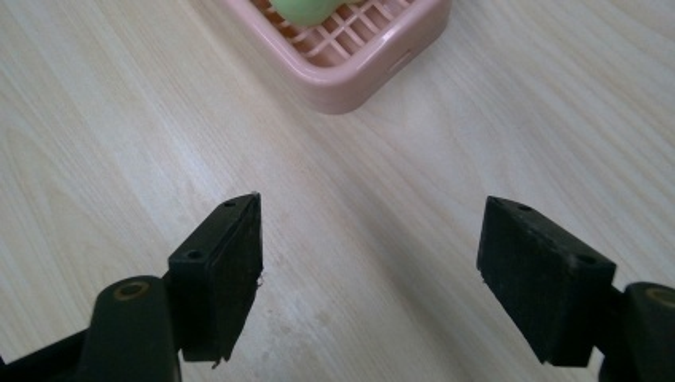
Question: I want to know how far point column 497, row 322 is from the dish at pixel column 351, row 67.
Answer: About 0.129 metres apart.

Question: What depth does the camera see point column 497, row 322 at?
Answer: About 0.156 metres.

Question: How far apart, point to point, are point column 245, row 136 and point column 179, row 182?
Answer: It's about 0.042 metres.

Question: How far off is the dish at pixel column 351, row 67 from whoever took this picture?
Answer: The dish at pixel column 351, row 67 sits about 0.138 metres away.

